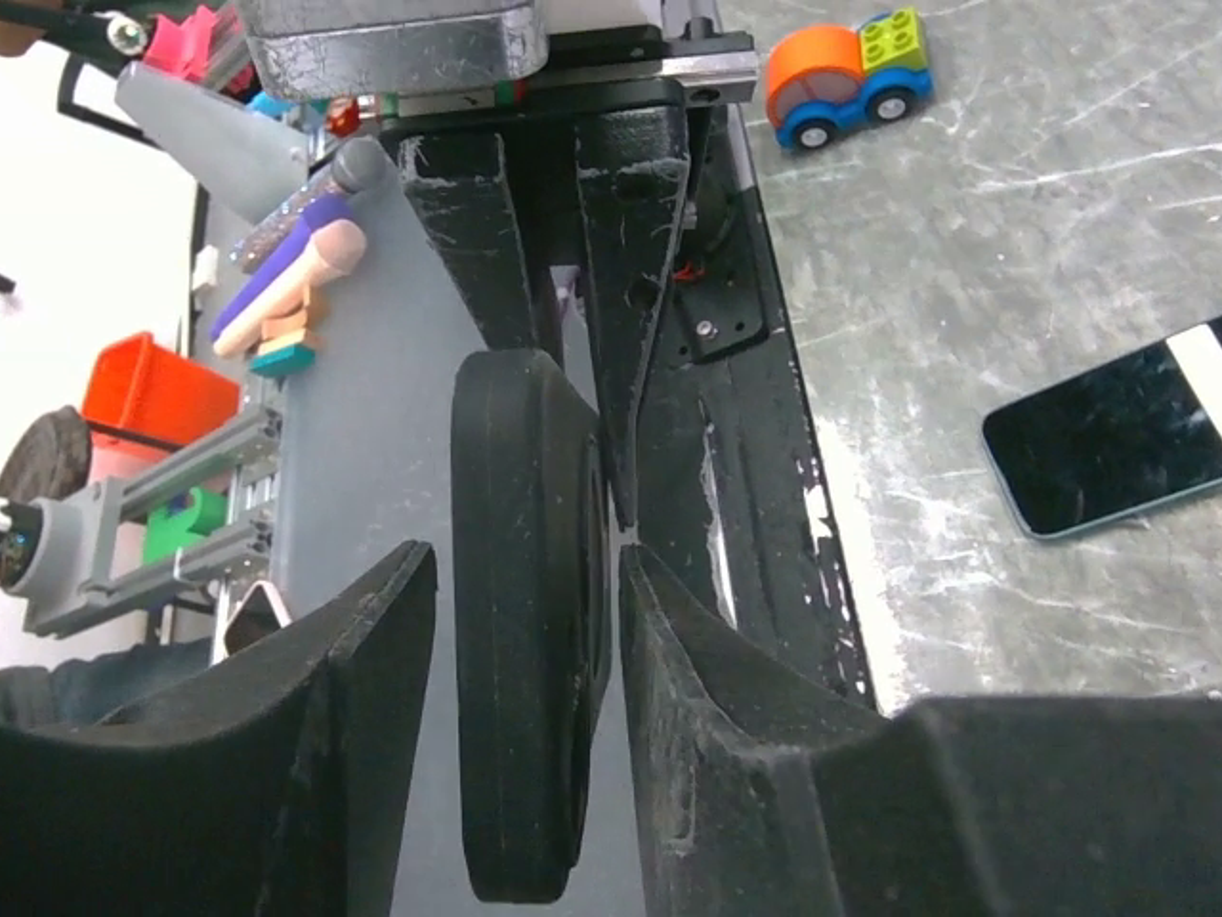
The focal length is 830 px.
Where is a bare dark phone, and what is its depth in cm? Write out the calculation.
Location: (1211, 409)
Opposite edges: (1155, 343), (1211, 488)
Size in pixels = sqrt((1211 - 1155)**2 + (488 - 343)**2) = 155 px
Actual size ~ 7.1 cm
Depth = focal length * actual size / size in pixels = 830 * 7.1 / 155 = 38.0 cm
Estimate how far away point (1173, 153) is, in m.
0.404
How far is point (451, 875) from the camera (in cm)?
52.3
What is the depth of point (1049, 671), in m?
0.367
